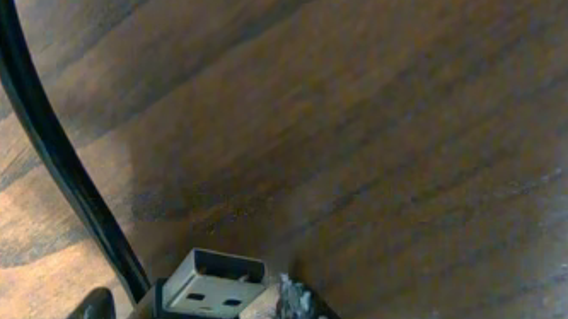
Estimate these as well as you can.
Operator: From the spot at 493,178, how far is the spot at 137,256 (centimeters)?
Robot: around 6.5 cm
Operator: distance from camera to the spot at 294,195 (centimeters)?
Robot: around 9.0 cm
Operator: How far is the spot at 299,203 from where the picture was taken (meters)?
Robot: around 0.090 m
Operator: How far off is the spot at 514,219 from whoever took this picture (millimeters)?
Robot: around 81 mm
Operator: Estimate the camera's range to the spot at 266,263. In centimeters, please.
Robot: around 9.7 cm
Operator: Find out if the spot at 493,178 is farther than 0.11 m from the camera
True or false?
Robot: false
